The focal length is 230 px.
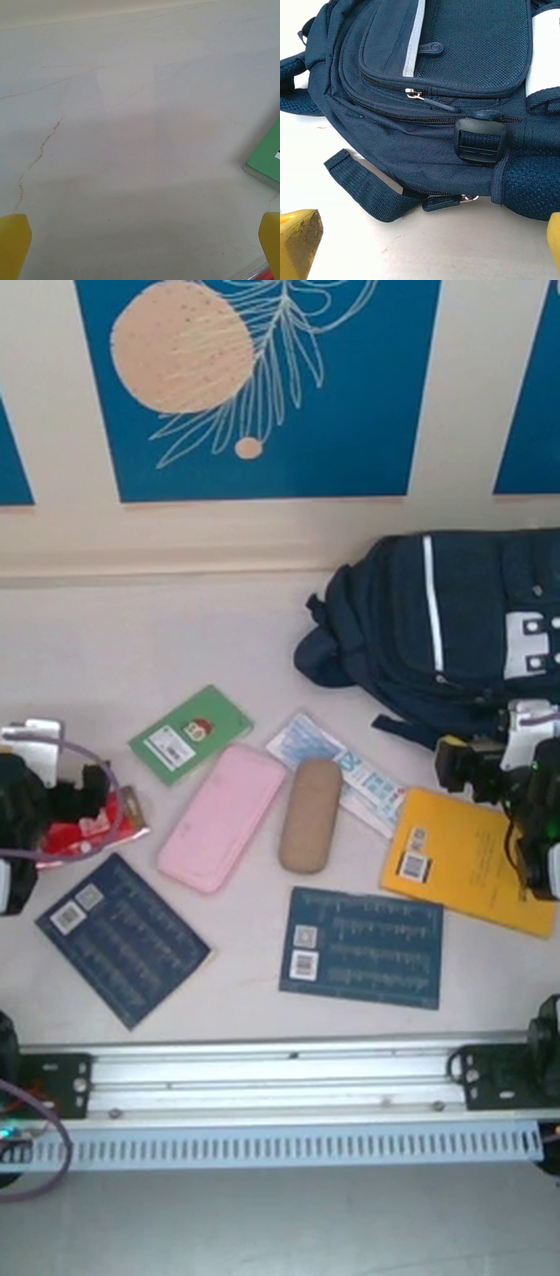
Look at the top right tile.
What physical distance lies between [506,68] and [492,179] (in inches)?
3.65

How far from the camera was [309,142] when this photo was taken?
250 mm

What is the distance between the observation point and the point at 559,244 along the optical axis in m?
0.083

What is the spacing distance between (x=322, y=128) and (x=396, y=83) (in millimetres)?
121

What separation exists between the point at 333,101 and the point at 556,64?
0.194m

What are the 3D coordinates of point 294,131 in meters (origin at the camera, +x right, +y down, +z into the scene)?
(-0.143, -0.010, 0.267)

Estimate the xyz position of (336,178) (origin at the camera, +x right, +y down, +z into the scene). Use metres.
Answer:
(-0.071, 0.033, 0.198)

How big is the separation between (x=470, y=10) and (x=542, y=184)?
17.8 cm

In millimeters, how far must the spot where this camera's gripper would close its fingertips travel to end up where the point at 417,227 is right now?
80

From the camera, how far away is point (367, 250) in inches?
6.45

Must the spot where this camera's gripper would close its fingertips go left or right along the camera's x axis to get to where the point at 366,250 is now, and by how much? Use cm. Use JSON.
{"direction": "left", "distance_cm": 4.4}

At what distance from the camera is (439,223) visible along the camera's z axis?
16.7 centimetres

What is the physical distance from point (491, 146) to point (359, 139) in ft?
0.360

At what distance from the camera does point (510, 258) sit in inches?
5.63

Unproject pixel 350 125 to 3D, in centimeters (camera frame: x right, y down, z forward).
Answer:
(-6.0, -1.2, 20.1)

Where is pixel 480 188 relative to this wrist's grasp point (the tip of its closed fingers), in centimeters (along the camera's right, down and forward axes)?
(3.4, -0.1, 5.7)

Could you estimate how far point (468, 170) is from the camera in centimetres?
15.9

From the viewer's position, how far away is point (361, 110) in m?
0.203

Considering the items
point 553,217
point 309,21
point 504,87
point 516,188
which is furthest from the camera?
point 309,21

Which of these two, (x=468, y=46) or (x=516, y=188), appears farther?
(x=468, y=46)

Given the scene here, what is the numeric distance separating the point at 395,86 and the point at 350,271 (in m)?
0.140

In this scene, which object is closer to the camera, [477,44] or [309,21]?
[477,44]

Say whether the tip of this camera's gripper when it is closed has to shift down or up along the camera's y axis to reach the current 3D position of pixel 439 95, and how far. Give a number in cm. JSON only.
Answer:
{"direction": "up", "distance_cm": 6.9}

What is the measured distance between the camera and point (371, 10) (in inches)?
10.08

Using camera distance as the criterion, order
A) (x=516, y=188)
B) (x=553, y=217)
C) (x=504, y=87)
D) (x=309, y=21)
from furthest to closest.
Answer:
(x=309, y=21)
(x=504, y=87)
(x=516, y=188)
(x=553, y=217)

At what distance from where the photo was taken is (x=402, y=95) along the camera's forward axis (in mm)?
192
